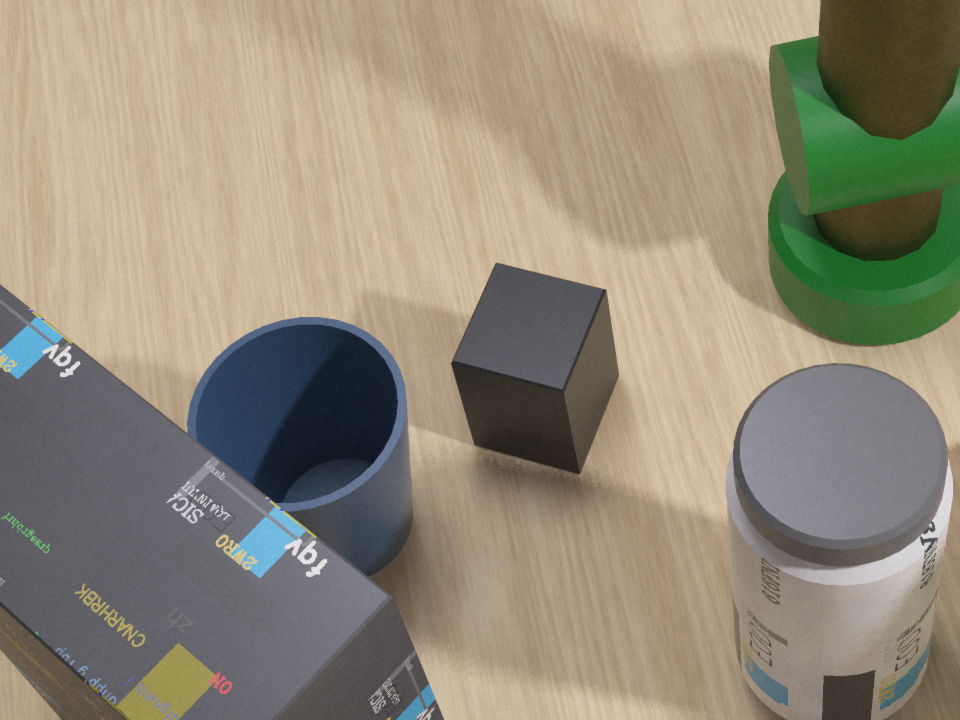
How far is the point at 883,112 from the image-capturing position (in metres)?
0.63

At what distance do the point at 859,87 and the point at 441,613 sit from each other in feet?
0.77

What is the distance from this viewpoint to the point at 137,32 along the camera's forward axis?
0.86 metres

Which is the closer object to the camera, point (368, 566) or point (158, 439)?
point (158, 439)

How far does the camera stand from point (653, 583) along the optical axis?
694 mm

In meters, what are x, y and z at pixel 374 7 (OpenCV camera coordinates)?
(-0.046, -0.154, 0.854)

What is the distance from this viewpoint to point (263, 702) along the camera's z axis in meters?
0.47

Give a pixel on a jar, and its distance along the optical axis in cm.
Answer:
(836, 541), 53.9 cm

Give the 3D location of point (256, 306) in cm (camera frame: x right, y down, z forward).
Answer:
(-8.9, -2.1, 78.0)

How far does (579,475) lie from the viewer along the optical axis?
2.364 feet

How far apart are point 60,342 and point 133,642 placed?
93 millimetres

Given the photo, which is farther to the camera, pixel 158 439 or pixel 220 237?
pixel 220 237

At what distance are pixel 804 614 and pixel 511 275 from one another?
0.18 metres

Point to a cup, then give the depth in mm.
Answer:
[315,431], 719 mm

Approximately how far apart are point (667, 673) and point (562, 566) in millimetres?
56

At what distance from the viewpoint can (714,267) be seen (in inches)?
29.92

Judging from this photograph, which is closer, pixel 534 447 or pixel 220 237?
pixel 534 447

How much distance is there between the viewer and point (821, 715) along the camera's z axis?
2.100 feet

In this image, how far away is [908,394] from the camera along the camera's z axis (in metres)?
0.56
